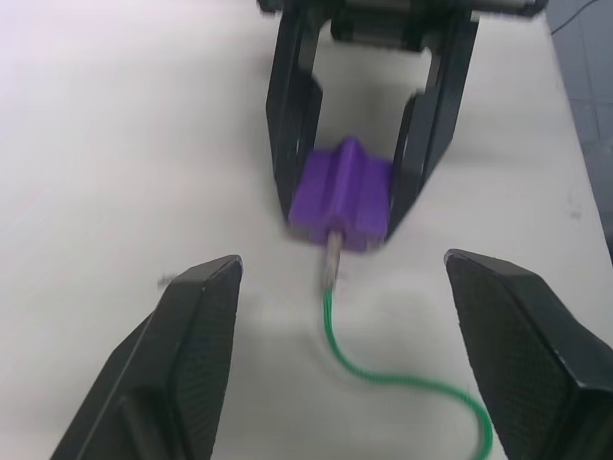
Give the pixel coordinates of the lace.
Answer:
(390, 376)

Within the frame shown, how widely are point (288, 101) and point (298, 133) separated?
0.010 metres

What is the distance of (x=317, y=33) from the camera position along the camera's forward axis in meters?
0.131

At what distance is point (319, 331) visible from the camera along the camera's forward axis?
121mm

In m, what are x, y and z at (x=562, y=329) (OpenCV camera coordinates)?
(0.041, 0.016, 0.062)

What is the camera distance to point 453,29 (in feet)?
0.391

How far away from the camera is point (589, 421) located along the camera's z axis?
0.056 metres

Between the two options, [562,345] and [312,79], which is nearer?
[562,345]

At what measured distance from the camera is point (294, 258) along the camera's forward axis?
13.4 cm

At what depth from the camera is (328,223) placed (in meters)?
0.122

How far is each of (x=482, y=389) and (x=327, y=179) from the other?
7.5 cm

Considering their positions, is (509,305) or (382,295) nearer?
(509,305)

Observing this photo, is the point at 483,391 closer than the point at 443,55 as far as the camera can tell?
Yes

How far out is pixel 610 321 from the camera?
0.127 metres

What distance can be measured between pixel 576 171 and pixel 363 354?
0.112 meters

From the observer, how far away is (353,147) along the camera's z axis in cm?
12.9

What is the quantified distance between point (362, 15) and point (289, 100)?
0.122 ft

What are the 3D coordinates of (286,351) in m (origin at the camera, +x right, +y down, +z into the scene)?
(-0.006, 0.036, 0.116)
